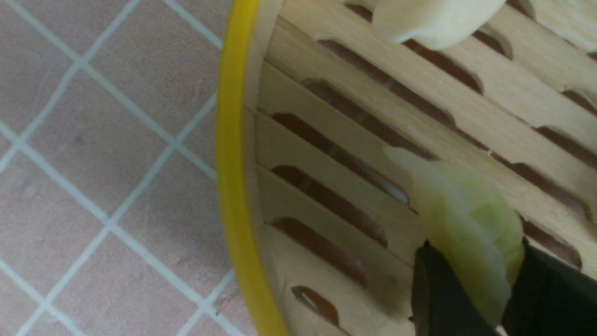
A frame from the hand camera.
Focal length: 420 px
### What's the depth of the spot at pixel [200, 320] in this frame? Roughly is fine. Say it as you would aloud.
one hundred fifty-nine millimetres

### Distance of the green-tinted dumpling at pixel [467, 219] from the lens? Roughly is fine. Say it as you would aloud.
one hundred twelve millimetres

### Is the distance from the camera to the spot at pixel [383, 113] smaller than the distance from the camera to the spot at pixel [8, 131]? Return a boolean.
true

### Find which of the spot at pixel [54, 26] and the spot at pixel [423, 140] lies farther from the camera.
the spot at pixel [54, 26]

### Guess how far the spot at pixel [310, 256] is from the lens. Roughly is fine. Say it as you would aloud.
one hundred thirty millimetres

### Quick one: depth of the spot at pixel [257, 47]? Roughly is fine. Say it as you would aloud.
one hundred twenty-five millimetres

